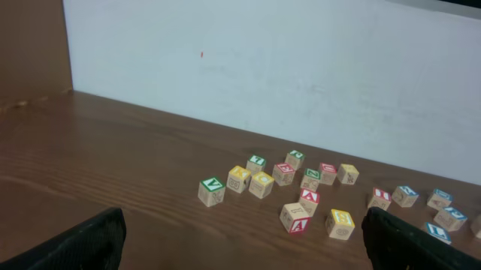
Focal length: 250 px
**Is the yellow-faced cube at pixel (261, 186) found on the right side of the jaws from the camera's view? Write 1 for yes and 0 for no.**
1

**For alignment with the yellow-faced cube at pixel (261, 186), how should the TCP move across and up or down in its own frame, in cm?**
Move the gripper 3.1 cm right and 18.3 cm down.

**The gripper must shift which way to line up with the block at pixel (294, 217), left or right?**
My answer: right.

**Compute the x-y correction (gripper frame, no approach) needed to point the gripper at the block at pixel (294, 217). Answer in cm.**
To line the gripper up with the block at pixel (294, 217) in its own frame, it should move 7.5 cm right and 18.6 cm down.

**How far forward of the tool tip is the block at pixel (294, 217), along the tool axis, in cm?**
18.9 cm ahead.

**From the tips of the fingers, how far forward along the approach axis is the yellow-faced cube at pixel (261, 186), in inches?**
Estimated 10.1 in.

